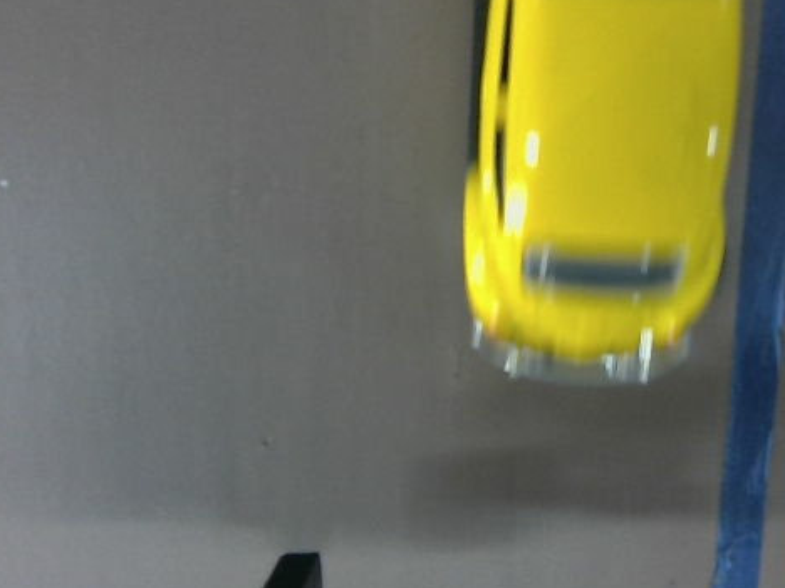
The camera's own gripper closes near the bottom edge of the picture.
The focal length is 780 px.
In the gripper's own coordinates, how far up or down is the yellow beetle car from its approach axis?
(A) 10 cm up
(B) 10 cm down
(A)
